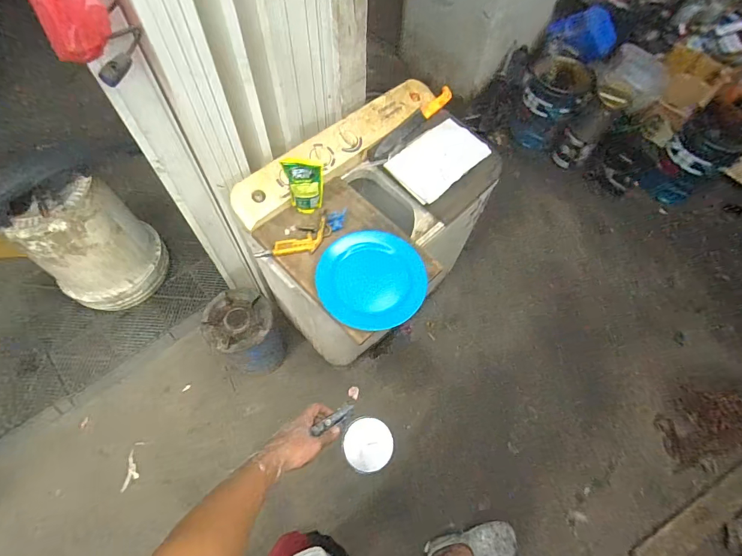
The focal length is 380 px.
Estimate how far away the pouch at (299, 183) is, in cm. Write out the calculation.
Edges: (302, 160), (302, 213)
Real size ~ 12.6 cm
Apparent size = 213 - 160 = 53 px
Depth = focal length * real size / apparent size = 380 * 12.6 / 53 = 90.3 cm
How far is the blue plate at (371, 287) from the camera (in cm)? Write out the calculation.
Edges: (314, 281), (428, 281)
Real size ~ 26.2 cm
Apparent size = 428 - 314 = 114 px
Depth = focal length * real size / apparent size = 380 * 26.2 / 114 = 87.3 cm
